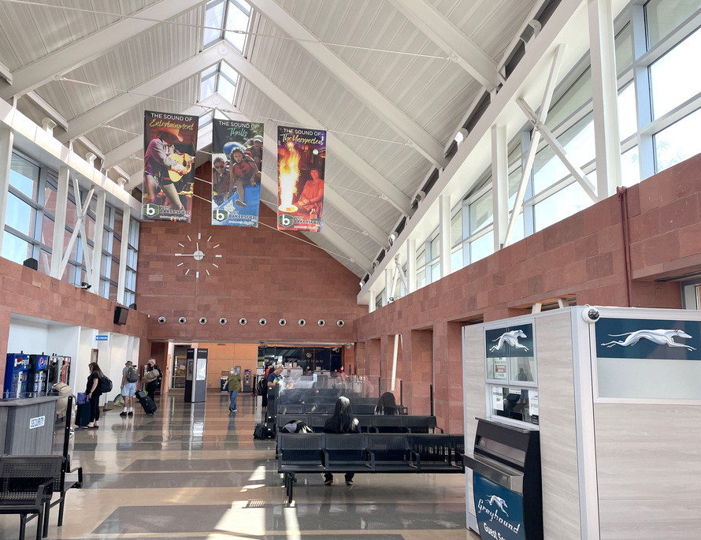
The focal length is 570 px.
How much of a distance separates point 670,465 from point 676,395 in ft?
1.57

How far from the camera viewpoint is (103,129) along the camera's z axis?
18.9m

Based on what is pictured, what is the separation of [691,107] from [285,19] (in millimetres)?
9933

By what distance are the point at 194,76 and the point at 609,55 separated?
51.6ft

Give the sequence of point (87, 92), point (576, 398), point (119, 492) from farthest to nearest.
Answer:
point (87, 92) > point (119, 492) > point (576, 398)

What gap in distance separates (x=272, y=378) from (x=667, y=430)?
1483 cm

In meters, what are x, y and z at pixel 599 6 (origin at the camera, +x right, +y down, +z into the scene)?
(2.91, -3.09, 6.75)

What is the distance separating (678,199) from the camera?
205 inches

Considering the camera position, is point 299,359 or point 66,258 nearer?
point 66,258

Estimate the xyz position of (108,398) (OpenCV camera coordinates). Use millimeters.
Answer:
(-9130, 4838, 21104)

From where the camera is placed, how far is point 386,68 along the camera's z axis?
41.6ft

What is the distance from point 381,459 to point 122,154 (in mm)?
17026

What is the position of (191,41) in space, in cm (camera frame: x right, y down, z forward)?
(-478, -687, 1700)

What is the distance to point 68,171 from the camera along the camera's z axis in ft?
55.5

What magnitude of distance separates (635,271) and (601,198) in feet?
3.67

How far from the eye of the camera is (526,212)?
1051cm

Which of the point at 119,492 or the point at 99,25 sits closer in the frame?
the point at 119,492

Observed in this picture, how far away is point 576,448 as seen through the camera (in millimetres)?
3892

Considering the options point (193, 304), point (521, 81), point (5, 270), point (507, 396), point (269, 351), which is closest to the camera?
point (507, 396)

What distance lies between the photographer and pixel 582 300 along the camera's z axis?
692cm

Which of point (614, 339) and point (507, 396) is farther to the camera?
point (507, 396)

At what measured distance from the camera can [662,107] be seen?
6.56 meters

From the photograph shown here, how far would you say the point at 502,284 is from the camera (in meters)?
9.62
